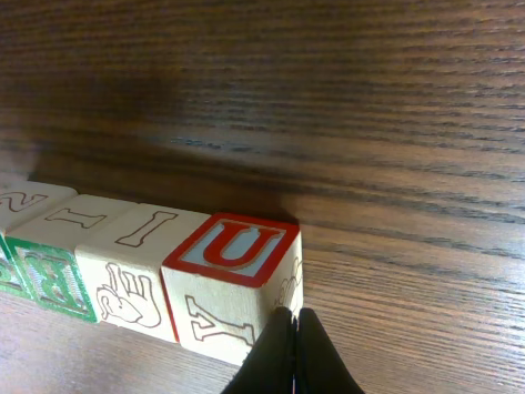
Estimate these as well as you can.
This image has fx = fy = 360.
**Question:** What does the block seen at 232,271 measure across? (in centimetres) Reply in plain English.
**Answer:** The block seen at 232,271 is roughly 4.2 cm across.

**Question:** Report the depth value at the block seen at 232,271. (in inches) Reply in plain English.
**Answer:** The range from the camera to the block seen at 232,271 is 3.6 in.

